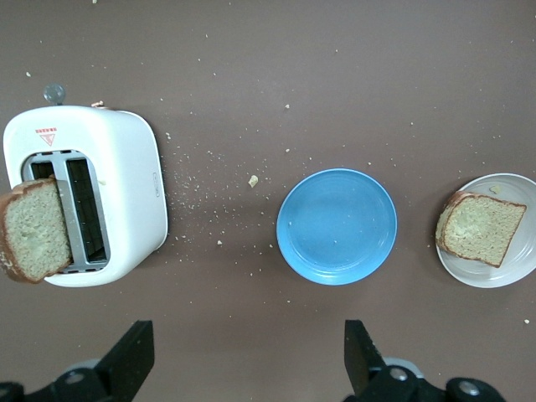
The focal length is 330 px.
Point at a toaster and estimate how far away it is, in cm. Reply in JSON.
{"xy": [99, 151], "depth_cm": 36.9}
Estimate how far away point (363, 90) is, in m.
0.511
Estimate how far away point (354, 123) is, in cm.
52.1
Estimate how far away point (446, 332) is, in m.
0.592
